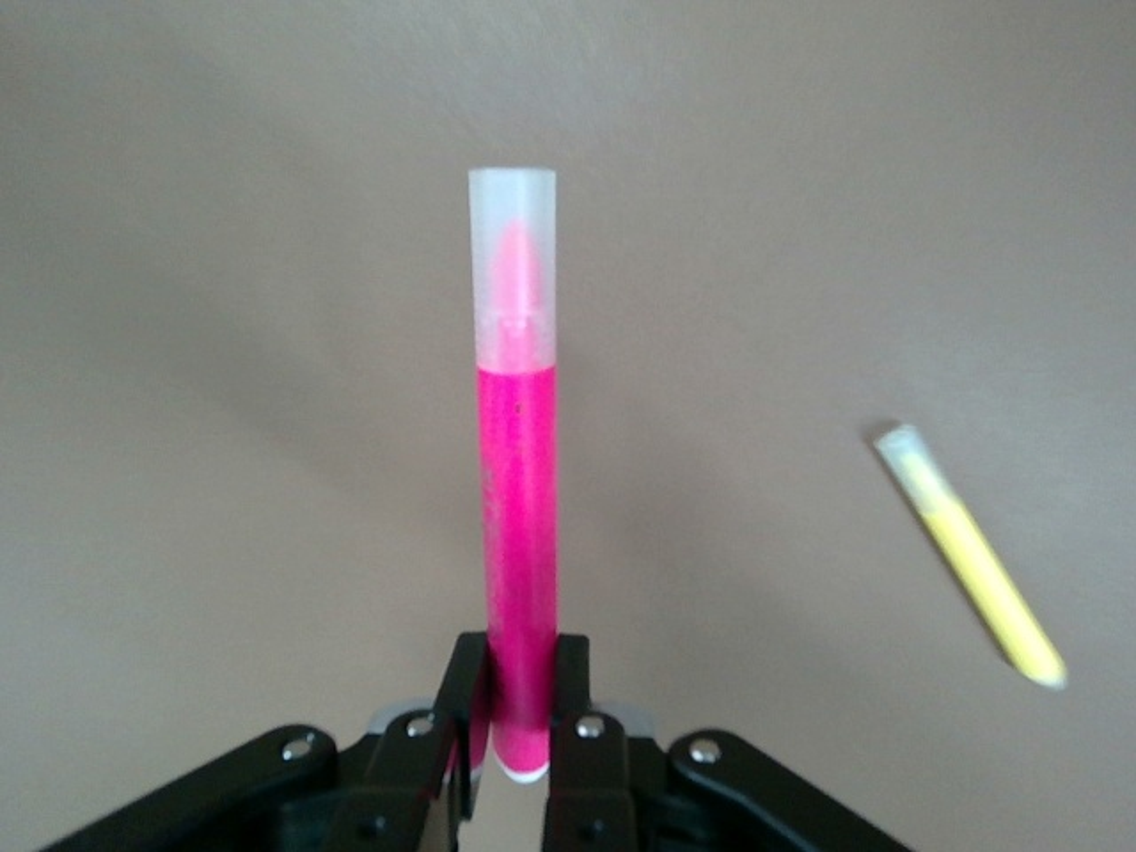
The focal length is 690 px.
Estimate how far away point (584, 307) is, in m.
0.267
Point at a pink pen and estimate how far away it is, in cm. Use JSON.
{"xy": [510, 199], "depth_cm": 12.5}
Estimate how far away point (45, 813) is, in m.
0.329
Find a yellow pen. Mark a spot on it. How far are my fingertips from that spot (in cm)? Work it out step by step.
Where the fingertips would meet: at (527, 678), depth ≈ 16.4 cm
Yellow pen: at (900, 448), depth ≈ 27.5 cm
Forward = object depth - fingertip depth = 27.5 - 16.4 = 11.1 cm
Right of the fingertips ≈ 14.3 cm
Down from the fingertips ≈ -5.2 cm
Total distance = √(forward² + right² + down²) = √(11.1² + 14.3² + (-5.2)²) = 18.8 cm
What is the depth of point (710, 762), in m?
0.106
